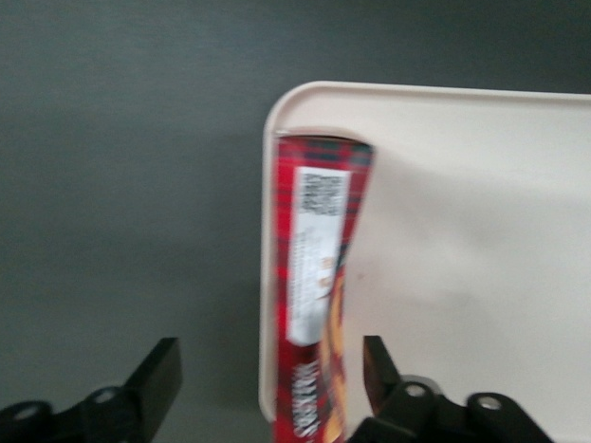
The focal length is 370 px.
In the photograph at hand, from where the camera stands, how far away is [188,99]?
0.24 meters

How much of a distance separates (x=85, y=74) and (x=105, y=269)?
138 mm

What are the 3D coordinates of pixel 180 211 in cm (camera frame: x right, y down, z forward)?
(-8.2, -0.7, 26.2)

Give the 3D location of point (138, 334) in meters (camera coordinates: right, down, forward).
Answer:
(-0.125, 0.090, 0.291)

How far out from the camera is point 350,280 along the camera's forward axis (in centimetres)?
26.6

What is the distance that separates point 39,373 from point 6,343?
36 millimetres

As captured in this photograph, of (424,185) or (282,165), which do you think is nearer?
(282,165)

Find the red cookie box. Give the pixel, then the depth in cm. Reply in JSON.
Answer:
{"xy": [317, 297], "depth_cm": 14.8}

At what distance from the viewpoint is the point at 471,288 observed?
0.863 feet

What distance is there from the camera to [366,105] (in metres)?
0.23

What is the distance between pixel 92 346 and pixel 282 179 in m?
0.25

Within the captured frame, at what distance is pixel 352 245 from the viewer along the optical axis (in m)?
0.26

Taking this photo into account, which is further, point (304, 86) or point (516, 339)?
point (516, 339)

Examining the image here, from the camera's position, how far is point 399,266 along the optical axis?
26.1 cm

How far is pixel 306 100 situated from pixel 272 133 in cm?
3.0

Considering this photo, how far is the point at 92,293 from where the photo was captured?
0.929 ft

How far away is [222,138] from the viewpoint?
0.808 ft
